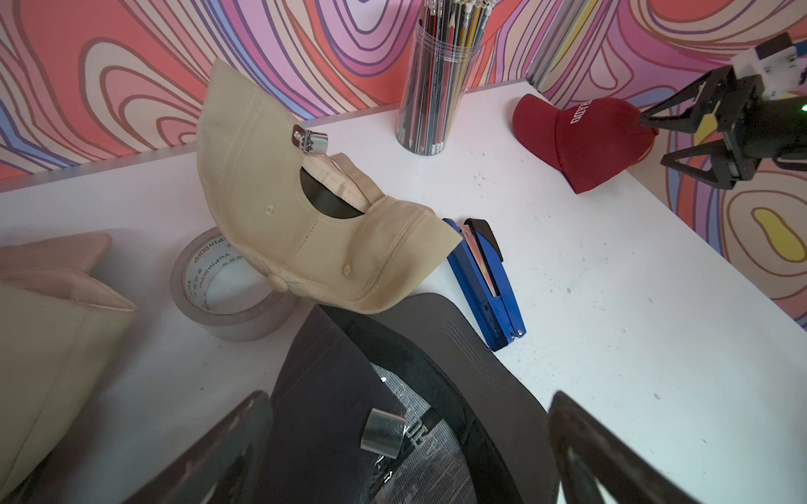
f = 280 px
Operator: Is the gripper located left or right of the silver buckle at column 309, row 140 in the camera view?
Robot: right
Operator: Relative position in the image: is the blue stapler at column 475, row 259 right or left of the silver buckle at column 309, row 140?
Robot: right
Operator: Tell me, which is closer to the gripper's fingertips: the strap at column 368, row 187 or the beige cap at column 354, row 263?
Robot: beige cap
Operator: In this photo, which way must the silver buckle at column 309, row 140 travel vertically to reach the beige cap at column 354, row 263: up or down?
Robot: down
